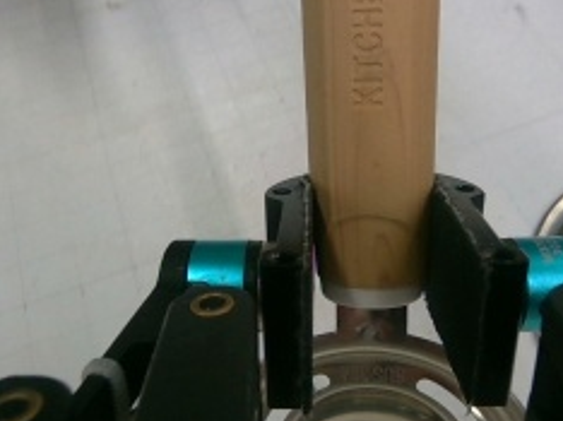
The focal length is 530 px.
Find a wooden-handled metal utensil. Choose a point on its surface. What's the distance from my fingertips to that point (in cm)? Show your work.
Where the fingertips would meet: pixel (355, 232), depth ≈ 11.2 cm
Wooden-handled metal utensil: pixel (371, 58), depth ≈ 8.9 cm
Ahead = object depth − fingertip depth = 8.9 − 11.2 = -2.3 cm
Right of the fingertips ≈ 0.1 cm
Down from the fingertips ≈ -3.1 cm
Straight-line distance = √(ahead² + right² + down²) = √((-2.3)² + 0.1² + (-3.1)²) = 3.9 cm
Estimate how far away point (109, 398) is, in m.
0.06
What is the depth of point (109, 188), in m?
0.25
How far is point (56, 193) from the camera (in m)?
0.25
